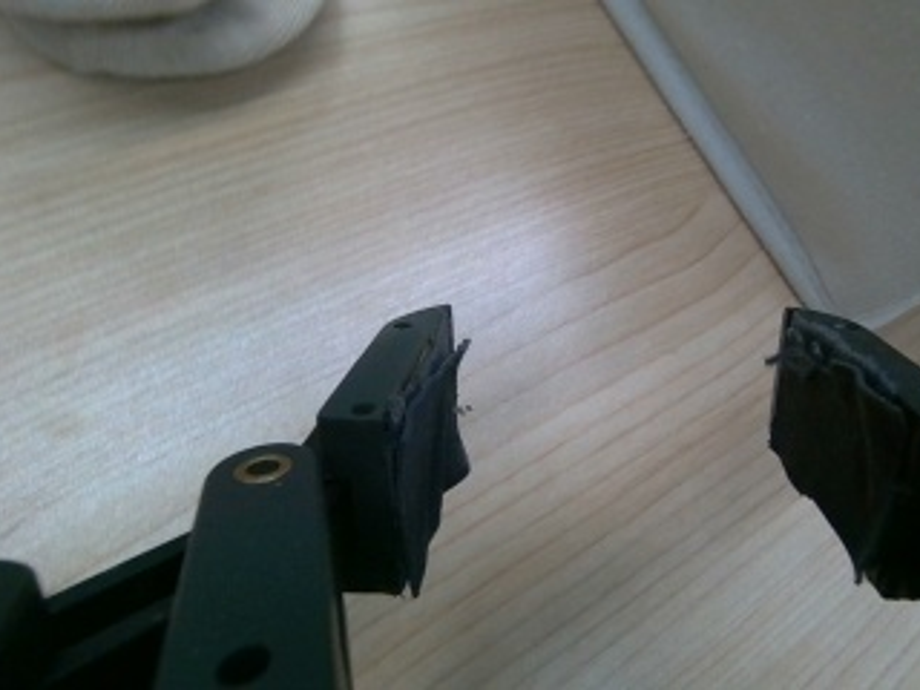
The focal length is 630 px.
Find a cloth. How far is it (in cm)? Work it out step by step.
Position in the image: (162, 33)
Edges: (21, 38), (294, 38)
Span in pixels = 294 - 21 = 273 px
True span ~ 5.7 cm
Distance = focal length * true span / span in pixels = 630 * 5.7 / 273 = 13.2 cm
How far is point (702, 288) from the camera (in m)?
0.16
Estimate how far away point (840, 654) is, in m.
0.14
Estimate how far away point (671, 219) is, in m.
0.16
